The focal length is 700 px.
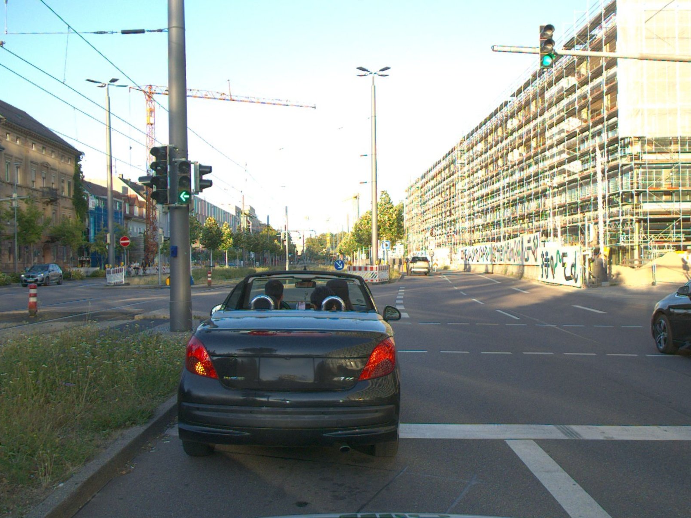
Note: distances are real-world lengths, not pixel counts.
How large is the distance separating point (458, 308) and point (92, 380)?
51.0 ft

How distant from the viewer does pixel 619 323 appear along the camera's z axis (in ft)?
56.9

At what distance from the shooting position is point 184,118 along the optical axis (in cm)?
1394

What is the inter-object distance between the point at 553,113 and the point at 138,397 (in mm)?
66815

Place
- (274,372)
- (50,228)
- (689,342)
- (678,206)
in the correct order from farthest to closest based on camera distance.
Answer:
(50,228)
(678,206)
(689,342)
(274,372)

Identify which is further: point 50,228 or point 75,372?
point 50,228

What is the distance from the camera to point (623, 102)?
174 feet

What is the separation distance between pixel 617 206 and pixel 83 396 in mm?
55744

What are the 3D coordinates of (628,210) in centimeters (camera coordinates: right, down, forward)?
(2163, -355, 5295)

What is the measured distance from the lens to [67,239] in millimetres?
73694

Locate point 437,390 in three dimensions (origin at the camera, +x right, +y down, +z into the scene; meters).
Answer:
(1.08, 1.47, 8.18)

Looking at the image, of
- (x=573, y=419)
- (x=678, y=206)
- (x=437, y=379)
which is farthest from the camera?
(x=678, y=206)

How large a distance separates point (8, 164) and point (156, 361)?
69.6 metres

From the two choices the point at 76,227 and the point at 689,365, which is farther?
the point at 76,227

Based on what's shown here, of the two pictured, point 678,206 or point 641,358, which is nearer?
point 641,358

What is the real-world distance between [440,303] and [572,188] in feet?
160

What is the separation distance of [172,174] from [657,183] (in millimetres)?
50777

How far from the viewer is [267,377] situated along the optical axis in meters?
4.85

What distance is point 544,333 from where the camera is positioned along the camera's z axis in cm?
1476

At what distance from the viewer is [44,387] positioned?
6922 millimetres

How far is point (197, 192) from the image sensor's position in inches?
551

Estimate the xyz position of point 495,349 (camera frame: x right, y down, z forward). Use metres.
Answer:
(2.58, 1.48, 11.97)

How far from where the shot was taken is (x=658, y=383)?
8706mm
